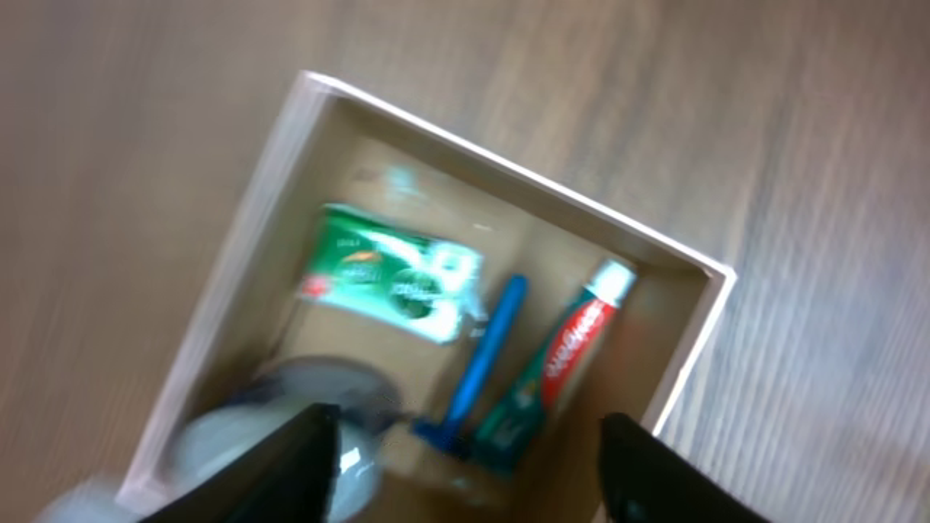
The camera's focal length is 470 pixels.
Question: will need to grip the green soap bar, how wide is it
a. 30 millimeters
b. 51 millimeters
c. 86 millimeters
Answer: b. 51 millimeters

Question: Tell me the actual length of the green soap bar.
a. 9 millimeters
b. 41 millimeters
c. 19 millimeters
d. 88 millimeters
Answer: d. 88 millimeters

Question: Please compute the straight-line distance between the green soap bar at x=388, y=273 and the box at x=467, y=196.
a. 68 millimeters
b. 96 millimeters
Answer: a. 68 millimeters

